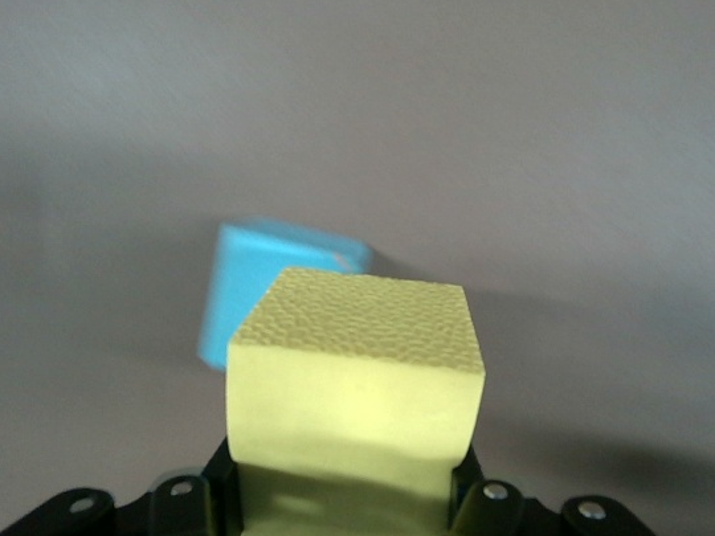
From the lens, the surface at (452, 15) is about 25.0 cm away.
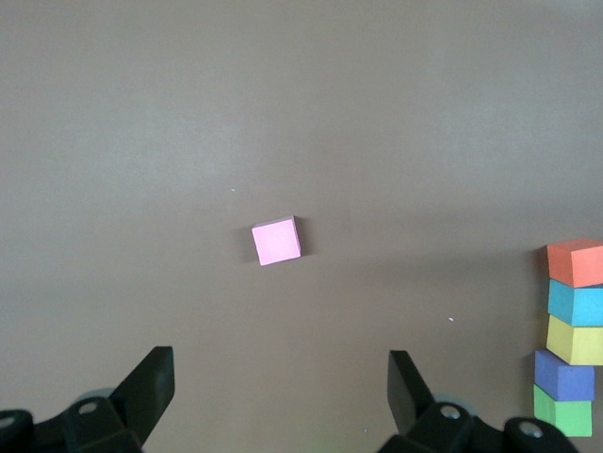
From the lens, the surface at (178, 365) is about 65.1 cm away.
